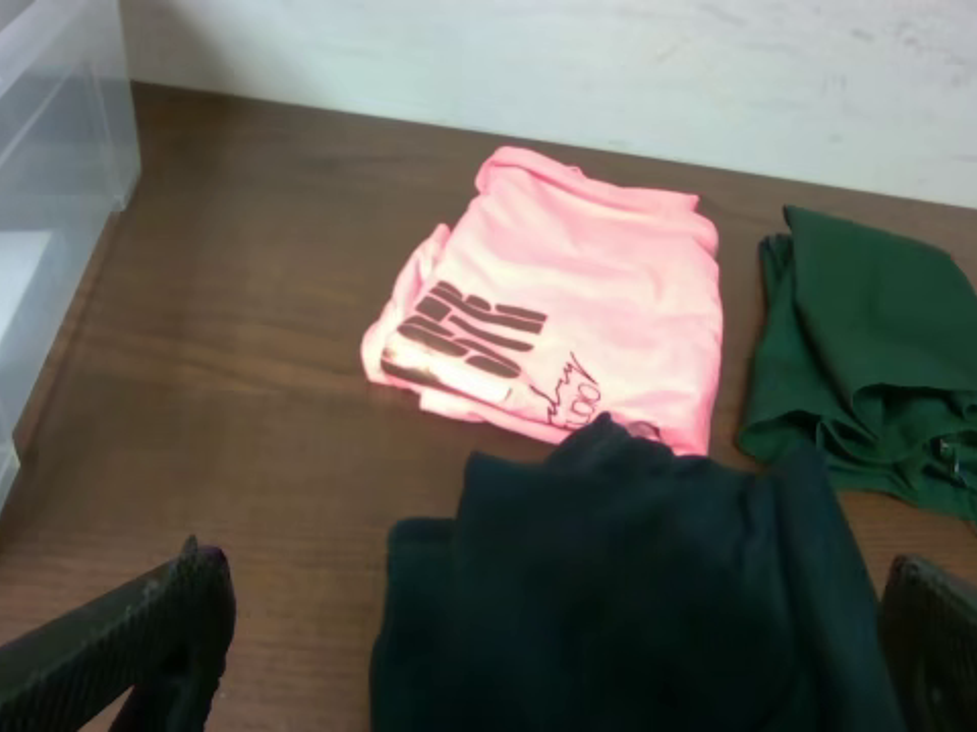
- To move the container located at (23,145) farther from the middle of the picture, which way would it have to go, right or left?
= left
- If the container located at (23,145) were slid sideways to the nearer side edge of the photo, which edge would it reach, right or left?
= left
